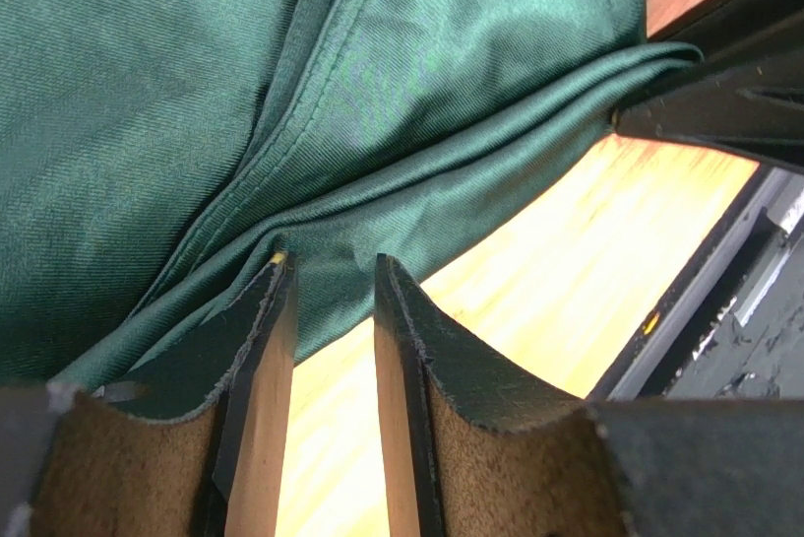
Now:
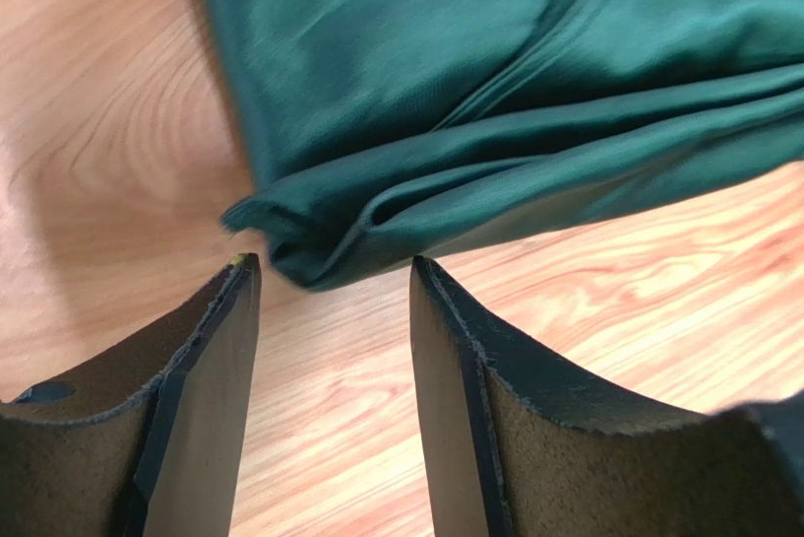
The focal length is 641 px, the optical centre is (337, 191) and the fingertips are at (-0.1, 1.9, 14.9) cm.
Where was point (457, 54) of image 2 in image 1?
[160, 179]
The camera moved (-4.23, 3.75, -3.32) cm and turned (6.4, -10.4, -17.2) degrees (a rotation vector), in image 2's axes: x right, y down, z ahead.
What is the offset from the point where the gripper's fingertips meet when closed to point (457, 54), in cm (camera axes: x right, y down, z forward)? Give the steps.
In image 1: (160, 179)
Lens distortion: small
With the camera's turn undone = (160, 179) rotated by (-6.4, 10.4, 17.2) degrees = (279, 216)
Disparity in x = 279 − 457 = -178 px
Pixels from centre = 279 − 337 = -58 px
Depth = (focal length × move right − pixels from centre × move ahead) / disparity = (641 × (-4.23) − (-58) × (-3.32)) / (-178) = (-2711.43 − 192.56) / (-178) = -2903.99 / (-178) = 16.3 cm
Right of the camera = (x − centre x) × depth / focal length = (457 − 337) × 16.3 / 641 = 3.1 cm
Down from the camera = (y − centre y) × depth / focal length = (54 − 191) × 16.3 / 641 = -3.5 cm
From the fingertips = (right, down, depth) − fingertips = (3.1, -3.5, 16.3) − (-0.1, 1.9, 14.9) = (3.2, -5.4, 1.4) cm
Between the fingers? no
